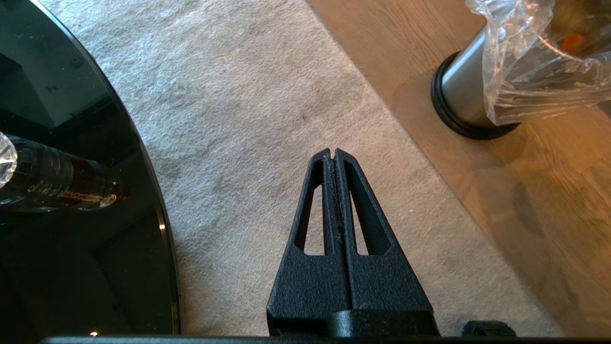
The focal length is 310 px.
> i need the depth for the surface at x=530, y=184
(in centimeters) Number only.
72.3
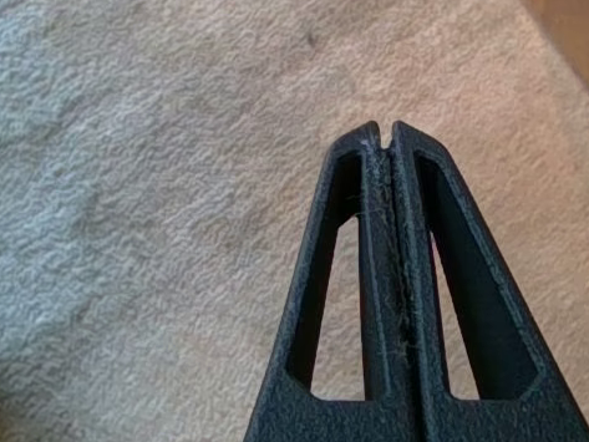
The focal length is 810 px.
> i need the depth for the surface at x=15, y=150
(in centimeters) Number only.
73.9
